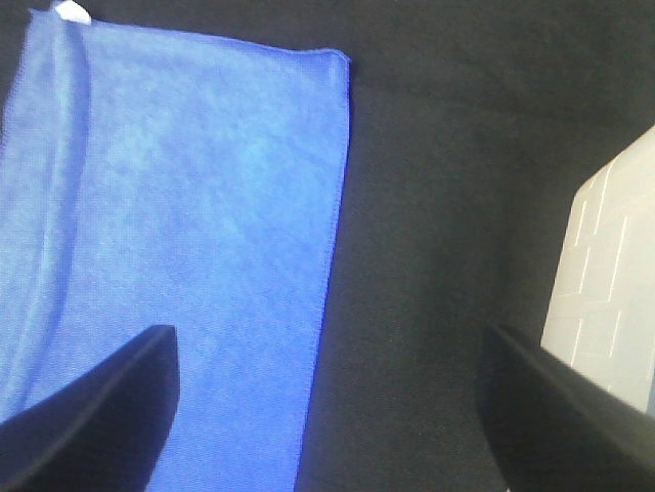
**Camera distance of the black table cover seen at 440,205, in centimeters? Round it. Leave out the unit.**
42

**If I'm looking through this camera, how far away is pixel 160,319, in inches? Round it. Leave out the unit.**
17

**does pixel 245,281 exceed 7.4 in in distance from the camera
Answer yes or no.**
Yes

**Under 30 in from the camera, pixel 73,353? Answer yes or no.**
Yes

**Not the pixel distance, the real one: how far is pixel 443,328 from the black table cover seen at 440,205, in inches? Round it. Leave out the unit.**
4

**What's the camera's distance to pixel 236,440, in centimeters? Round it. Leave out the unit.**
40

